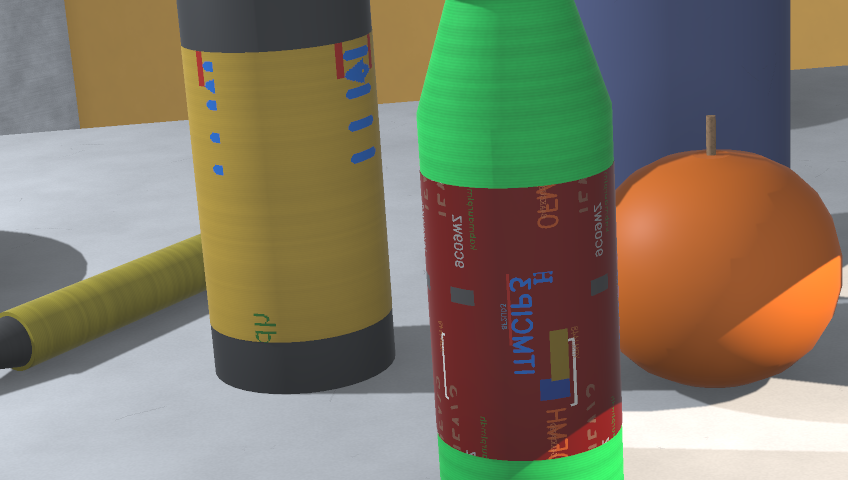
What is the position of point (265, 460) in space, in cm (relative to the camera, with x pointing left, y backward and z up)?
(3.9, -39.5, -5.4)

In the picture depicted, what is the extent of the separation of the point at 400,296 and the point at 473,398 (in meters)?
0.167

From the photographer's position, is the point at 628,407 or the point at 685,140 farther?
the point at 685,140

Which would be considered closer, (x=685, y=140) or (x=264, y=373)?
(x=264, y=373)

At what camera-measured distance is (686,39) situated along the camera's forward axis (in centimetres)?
46.3

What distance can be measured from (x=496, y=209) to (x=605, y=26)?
14.9cm

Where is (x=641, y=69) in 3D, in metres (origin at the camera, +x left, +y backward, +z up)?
(-0.063, -0.466, 0.050)

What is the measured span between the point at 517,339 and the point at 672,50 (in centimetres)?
15.4

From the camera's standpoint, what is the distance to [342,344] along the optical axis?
43.6cm

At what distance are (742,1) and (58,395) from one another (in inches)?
8.87

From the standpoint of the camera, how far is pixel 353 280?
43.4cm

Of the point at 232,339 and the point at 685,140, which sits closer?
the point at 232,339

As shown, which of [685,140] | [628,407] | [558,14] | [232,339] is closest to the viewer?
[558,14]

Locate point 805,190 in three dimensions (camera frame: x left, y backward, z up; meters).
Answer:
(-0.097, -0.406, 0.013)

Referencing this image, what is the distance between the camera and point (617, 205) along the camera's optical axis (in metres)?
0.411

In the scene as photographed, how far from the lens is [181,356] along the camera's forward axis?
47.2cm

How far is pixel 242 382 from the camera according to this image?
17.38 inches

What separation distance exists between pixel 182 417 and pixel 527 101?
15.0cm

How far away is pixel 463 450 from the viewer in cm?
35.4

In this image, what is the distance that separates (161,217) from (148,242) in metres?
0.035

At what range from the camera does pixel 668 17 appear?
0.461 metres

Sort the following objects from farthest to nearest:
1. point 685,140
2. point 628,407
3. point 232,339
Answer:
point 685,140, point 232,339, point 628,407

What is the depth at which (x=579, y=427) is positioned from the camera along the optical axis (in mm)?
349
